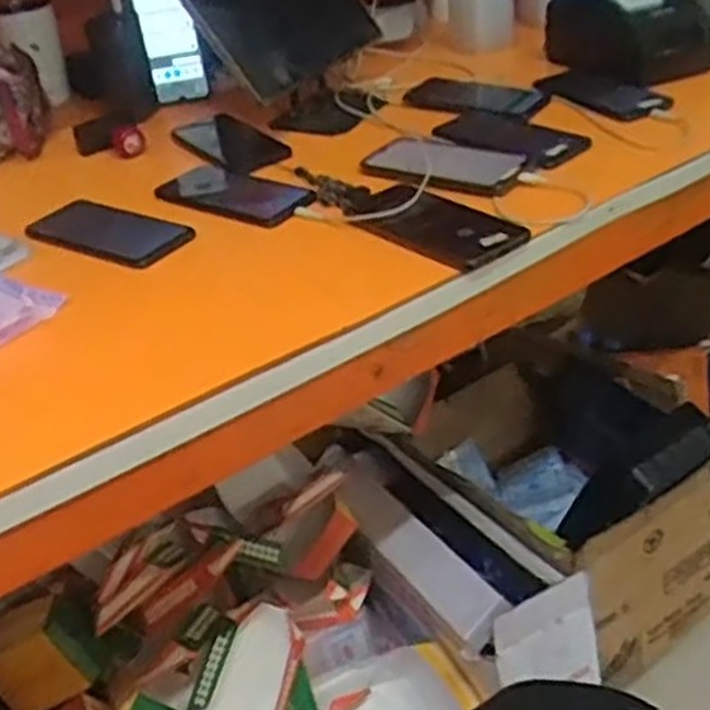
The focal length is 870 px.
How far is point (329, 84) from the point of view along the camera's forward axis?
110.2 centimetres

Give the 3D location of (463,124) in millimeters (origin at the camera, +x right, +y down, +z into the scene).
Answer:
(122, -258, 955)

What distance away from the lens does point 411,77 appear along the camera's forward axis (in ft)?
3.696

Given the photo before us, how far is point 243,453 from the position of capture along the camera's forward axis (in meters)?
0.638

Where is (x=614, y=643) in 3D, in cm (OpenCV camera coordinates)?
(32.3, 35.9, 108.5)

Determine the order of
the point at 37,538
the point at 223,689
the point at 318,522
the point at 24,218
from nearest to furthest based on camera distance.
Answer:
the point at 37,538, the point at 24,218, the point at 223,689, the point at 318,522

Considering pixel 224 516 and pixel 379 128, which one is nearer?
pixel 379 128

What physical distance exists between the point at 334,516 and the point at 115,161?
0.508 meters

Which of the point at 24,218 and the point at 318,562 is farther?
the point at 318,562

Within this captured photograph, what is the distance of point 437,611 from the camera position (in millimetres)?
1018

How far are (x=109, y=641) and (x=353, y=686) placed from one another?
301 millimetres

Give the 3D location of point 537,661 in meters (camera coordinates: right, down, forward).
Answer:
(0.193, 0.324, 0.925)

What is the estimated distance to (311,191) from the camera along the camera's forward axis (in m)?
0.869

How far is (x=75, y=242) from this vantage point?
831 millimetres

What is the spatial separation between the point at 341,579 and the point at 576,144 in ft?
2.092

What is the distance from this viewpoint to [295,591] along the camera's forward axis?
1.127 metres

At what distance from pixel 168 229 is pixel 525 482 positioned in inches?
28.24

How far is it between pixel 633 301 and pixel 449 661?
0.720 meters

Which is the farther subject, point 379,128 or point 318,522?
point 318,522

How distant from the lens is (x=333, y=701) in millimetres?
1078

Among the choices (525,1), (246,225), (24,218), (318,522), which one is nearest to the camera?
(246,225)

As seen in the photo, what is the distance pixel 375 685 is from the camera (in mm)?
1080

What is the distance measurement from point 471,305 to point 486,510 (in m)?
0.447
